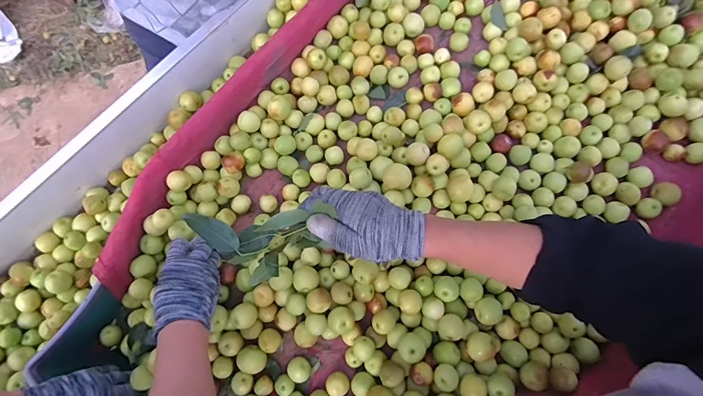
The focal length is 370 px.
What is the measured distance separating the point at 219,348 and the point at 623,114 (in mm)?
710

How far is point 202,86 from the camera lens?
652mm

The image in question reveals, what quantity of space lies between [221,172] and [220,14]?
0.247 meters

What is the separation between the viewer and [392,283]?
53.6 centimetres

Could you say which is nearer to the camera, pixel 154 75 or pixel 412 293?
pixel 412 293

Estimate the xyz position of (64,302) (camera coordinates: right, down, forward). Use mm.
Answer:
(-446, 162, 582)

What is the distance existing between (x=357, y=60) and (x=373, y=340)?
1.501ft

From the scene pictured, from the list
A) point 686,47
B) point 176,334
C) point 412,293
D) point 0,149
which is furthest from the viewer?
point 0,149

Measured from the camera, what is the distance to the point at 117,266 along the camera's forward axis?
0.528 metres

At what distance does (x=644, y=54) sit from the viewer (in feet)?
1.969

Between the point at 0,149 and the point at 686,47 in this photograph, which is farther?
the point at 0,149

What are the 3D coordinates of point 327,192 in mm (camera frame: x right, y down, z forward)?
(-25, -6, 398)

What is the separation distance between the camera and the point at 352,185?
1.902 feet

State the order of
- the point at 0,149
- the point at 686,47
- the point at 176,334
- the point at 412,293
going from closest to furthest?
the point at 176,334, the point at 412,293, the point at 686,47, the point at 0,149

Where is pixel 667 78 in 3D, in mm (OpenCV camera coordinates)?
(491, -186, 583)

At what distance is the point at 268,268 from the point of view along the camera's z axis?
38.1 cm

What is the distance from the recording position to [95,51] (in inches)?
63.12

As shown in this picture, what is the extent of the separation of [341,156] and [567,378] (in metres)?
0.434

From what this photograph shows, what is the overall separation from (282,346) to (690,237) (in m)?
0.617

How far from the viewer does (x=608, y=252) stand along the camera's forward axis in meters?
0.318

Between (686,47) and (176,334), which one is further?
(686,47)

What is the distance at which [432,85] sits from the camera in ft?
2.025

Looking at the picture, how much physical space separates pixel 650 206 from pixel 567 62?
0.849 feet
